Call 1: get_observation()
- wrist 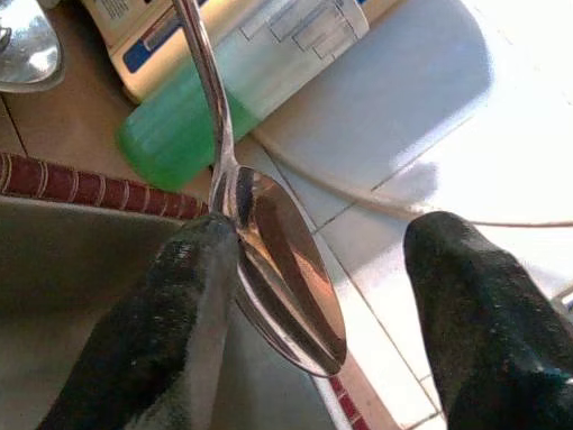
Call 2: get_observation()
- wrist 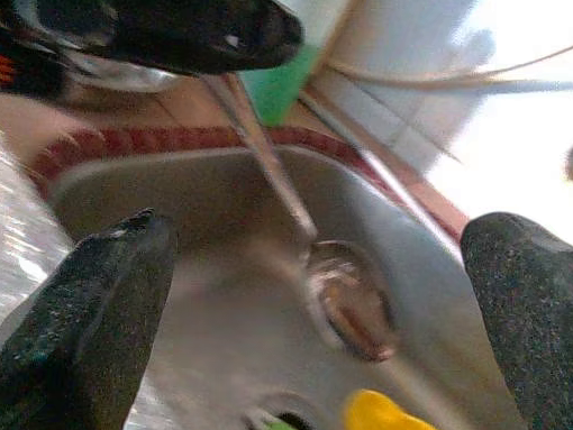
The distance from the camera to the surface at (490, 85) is 0.440 m.
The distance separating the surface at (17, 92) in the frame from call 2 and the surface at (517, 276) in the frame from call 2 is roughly 0.108 m.
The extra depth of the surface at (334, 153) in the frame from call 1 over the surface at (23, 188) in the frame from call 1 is 0.226 m.
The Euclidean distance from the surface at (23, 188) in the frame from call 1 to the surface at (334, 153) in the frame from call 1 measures 0.283 m.
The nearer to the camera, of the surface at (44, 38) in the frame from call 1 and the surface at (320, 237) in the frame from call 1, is the surface at (44, 38) in the frame from call 1.
